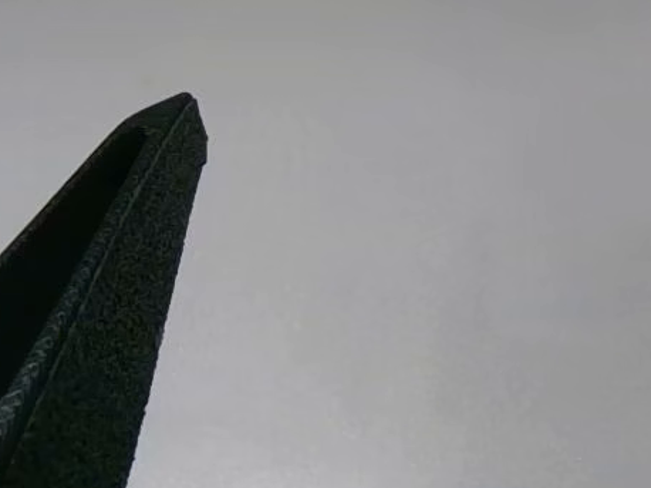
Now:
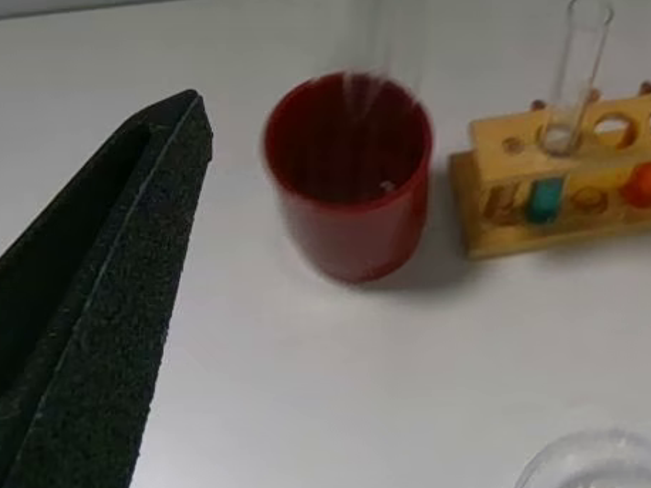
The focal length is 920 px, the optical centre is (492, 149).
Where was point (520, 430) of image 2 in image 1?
out of view
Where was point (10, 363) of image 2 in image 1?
on the gripper
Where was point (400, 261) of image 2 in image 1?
out of view
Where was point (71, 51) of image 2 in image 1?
out of view
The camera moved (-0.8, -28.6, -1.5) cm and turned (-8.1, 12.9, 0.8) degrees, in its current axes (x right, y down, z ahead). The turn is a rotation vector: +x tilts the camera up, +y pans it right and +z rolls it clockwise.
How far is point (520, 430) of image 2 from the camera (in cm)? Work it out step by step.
Same point in image 1: out of view, so can't triangulate
Depth by eye ≈ 46.6 cm
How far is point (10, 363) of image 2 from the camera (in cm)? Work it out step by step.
Same point in image 1: it moves with the camera, so can't triangulate
Depth by eye ≈ 7.8 cm
